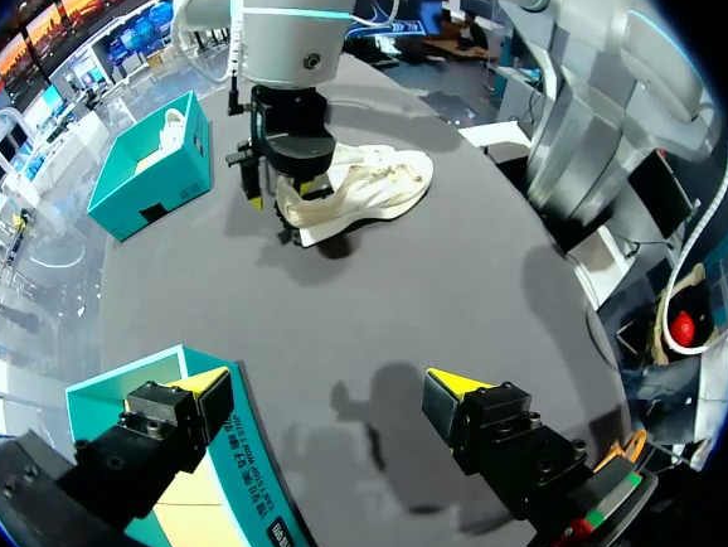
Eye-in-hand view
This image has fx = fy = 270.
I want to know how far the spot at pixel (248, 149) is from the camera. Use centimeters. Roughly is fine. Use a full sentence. The spot at pixel (248, 149) is at a depth of 28 cm.
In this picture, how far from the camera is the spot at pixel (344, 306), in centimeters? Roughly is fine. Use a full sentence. The z-distance from the camera to the spot at pixel (344, 306) is 39 cm.
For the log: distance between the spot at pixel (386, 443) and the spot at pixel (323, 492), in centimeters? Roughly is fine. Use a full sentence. The actual distance between the spot at pixel (386, 443) and the spot at pixel (323, 492) is close to 12 cm.
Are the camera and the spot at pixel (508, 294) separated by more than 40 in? No.
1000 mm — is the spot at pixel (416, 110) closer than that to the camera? Yes.
